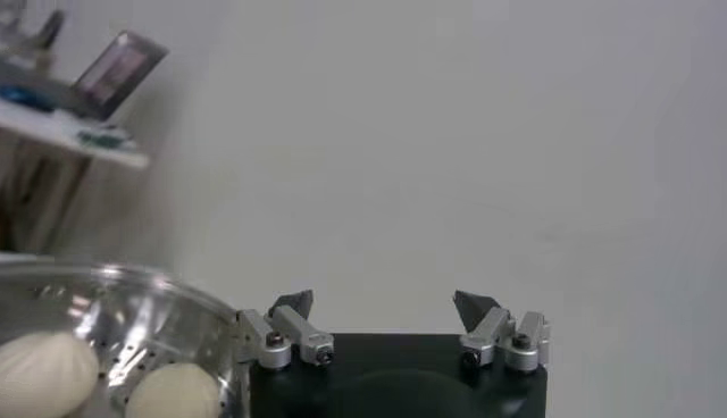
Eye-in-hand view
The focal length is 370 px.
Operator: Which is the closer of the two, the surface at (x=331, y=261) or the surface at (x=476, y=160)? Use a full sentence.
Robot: Of the surface at (x=331, y=261) and the surface at (x=476, y=160), the one in front from the camera's view is the surface at (x=476, y=160).
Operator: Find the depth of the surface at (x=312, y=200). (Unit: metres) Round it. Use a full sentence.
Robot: The surface at (x=312, y=200) has a depth from the camera of 0.66 meters.
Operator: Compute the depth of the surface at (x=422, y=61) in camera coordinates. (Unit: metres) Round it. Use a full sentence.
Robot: The distance between the lens and the surface at (x=422, y=61) is 0.58 meters.
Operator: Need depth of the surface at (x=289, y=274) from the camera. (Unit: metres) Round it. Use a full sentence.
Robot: The depth of the surface at (x=289, y=274) is 0.66 meters.
